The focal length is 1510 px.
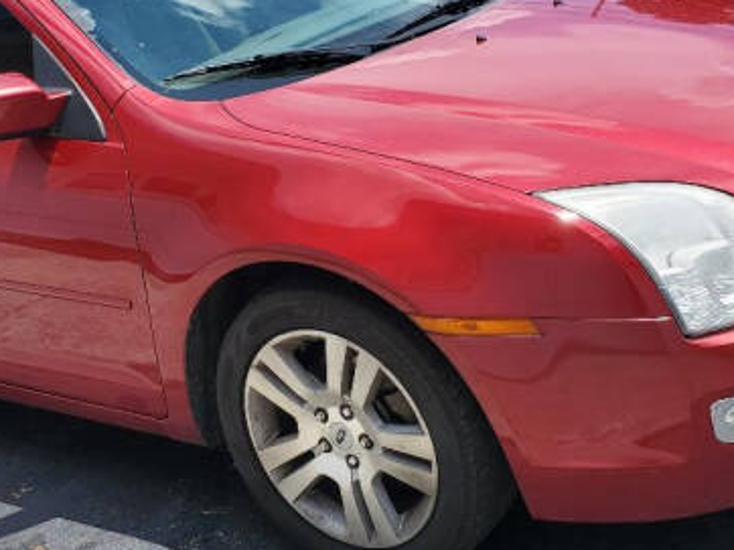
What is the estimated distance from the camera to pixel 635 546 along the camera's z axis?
339 cm

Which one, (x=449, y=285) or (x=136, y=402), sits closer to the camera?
(x=449, y=285)

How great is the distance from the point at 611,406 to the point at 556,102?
69 centimetres

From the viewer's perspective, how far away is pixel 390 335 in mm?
3073

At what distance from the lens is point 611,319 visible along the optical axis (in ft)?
9.39

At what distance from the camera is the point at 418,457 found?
3.20 m

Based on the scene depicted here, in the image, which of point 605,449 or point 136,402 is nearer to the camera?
point 605,449

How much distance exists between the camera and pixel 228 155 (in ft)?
10.8

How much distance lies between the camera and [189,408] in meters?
3.59

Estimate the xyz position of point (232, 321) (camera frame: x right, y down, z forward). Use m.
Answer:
(-0.31, 0.11, 3.43)

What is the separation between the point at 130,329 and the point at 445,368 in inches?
35.7

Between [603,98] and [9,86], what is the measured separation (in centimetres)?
136

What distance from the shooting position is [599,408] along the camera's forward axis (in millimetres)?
2945

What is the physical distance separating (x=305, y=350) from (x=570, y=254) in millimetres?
719

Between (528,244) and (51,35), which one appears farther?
(51,35)

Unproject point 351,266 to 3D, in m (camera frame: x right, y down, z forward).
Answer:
(-0.03, -0.02, 3.05)

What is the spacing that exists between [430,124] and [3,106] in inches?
40.0

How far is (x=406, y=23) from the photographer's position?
154 inches

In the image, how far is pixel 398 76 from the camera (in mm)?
3469

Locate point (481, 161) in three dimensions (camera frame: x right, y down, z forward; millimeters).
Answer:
(227, -226, 3014)

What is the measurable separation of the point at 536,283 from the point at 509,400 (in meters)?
0.26
